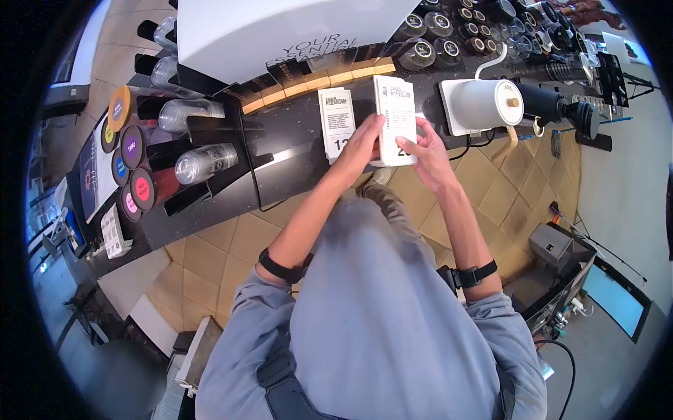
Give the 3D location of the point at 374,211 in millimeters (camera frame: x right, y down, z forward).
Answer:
(47, -4, 503)

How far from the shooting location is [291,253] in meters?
0.339

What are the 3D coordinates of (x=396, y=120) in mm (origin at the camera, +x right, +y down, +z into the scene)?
(73, -160, 348)

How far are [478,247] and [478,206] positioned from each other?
5.351 feet

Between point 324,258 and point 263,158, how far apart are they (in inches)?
13.39

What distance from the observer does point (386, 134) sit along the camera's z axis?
0.349m

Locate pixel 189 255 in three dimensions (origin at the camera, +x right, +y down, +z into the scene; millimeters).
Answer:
(-1433, 368, 1447)

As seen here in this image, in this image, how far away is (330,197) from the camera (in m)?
0.345

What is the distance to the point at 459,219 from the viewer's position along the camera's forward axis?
14.06 inches

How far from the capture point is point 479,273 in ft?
1.133

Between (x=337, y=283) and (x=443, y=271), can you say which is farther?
(x=443, y=271)

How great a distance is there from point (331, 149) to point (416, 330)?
1.209ft

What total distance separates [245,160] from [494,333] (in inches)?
23.25

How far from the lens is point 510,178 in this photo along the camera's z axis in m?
1.579

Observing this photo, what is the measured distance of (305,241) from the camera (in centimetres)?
35.2

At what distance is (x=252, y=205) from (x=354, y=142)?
34.0 cm

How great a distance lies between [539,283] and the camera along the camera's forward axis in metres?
1.538

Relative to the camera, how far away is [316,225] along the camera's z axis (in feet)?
1.160

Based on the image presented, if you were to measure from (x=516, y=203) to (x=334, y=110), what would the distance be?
209.4 cm
